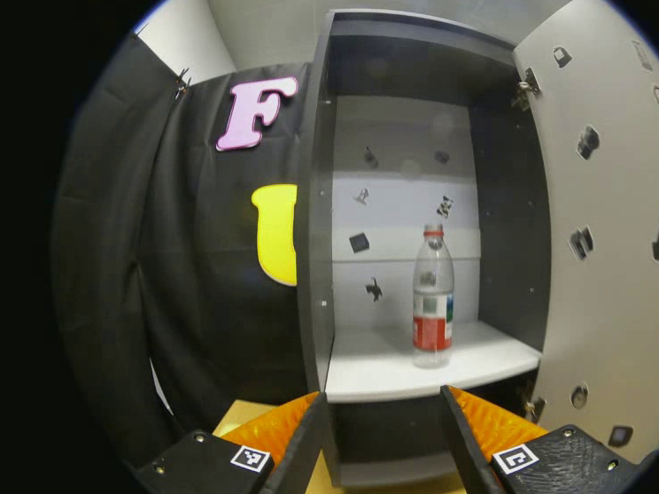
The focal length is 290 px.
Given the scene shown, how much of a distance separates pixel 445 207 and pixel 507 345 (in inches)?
14.05

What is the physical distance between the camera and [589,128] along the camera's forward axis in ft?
0.650

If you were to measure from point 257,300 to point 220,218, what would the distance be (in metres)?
0.291

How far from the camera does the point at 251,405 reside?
734 mm

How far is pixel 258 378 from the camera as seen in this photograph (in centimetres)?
74.6

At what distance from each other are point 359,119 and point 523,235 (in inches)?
18.45

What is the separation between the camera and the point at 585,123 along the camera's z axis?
0.202 m

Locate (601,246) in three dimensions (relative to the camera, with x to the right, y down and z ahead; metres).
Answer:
(0.305, -0.004, 0.208)

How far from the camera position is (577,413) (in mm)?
192

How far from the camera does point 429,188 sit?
1.918 feet

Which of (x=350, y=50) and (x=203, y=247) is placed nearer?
(x=350, y=50)

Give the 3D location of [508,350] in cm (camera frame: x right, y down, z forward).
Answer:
(28.3, 19.3, 36.0)

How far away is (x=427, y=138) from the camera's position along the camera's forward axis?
0.592 metres

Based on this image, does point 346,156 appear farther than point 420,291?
Yes

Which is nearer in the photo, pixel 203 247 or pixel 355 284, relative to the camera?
pixel 355 284

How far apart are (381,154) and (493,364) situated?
1.725 ft

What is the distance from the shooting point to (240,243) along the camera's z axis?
2.560 feet
